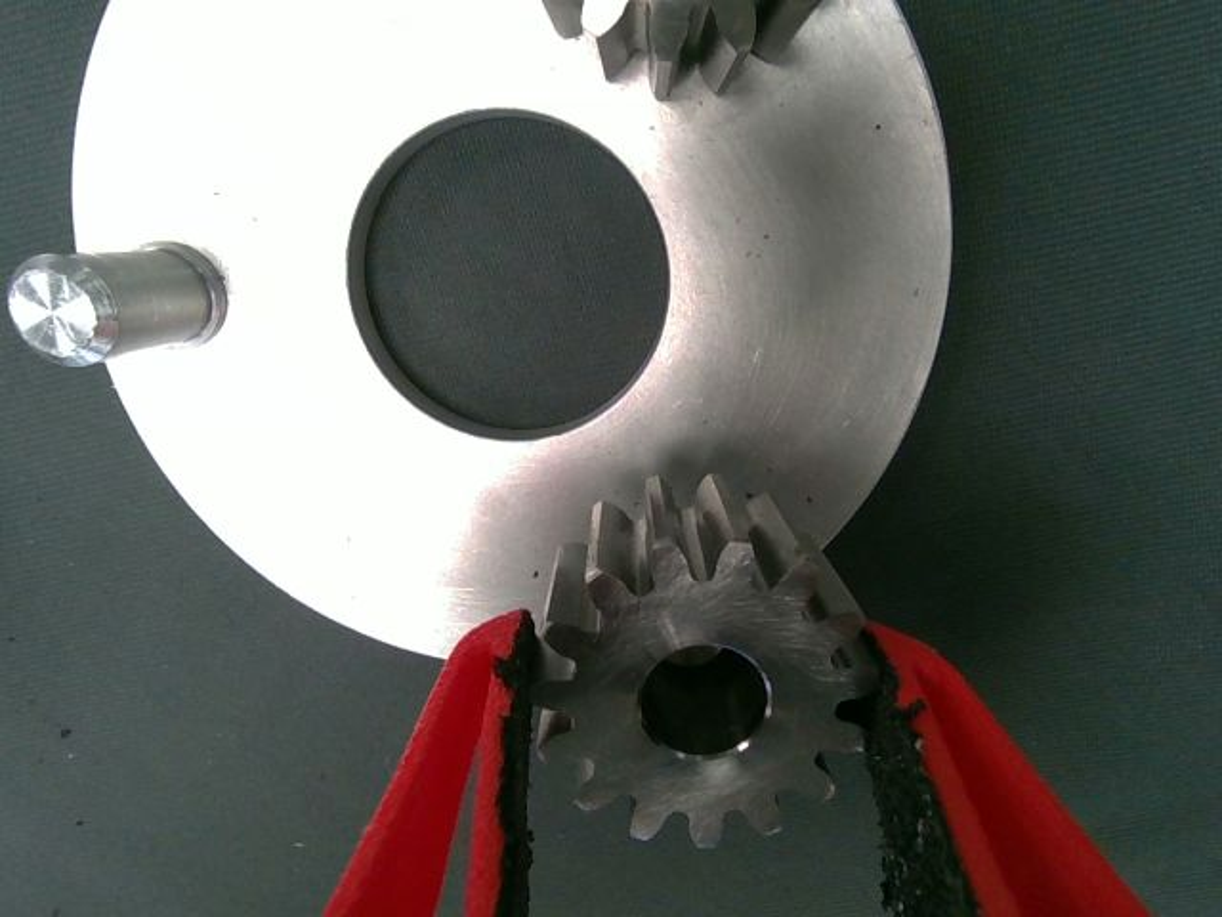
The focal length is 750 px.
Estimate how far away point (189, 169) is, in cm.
10.9
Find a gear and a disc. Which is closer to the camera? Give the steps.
Gear: pixel (707, 629), depth ~ 8.4 cm
Disc: pixel (795, 186), depth ~ 10.9 cm
Depths: 8.4 < 10.9
Closer: gear
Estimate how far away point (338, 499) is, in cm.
12.5
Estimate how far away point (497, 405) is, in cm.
12.6
